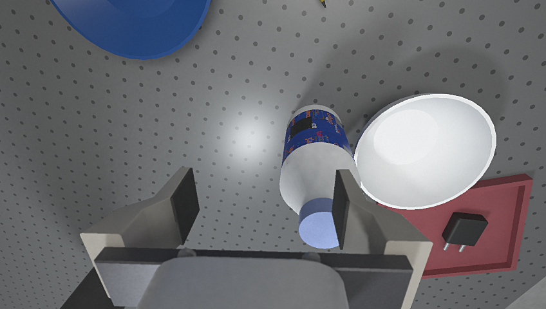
the bowl at [424, 150] z distance from camera (millimetres)	280
pixel [126, 43] distance to camera (millimetres)	242
camera-to-pixel [510, 105] distance (millimetres)	254
pixel [232, 97] range from camera (millimetres)	276
which nearer the tray at [496, 238] or the bottle at [315, 170]	bottle
d(the bowl at [424, 150], the bottle at [315, 170]) (millimetres)	169
the plug at [463, 230] distance from viewpoint (millimetres)	308
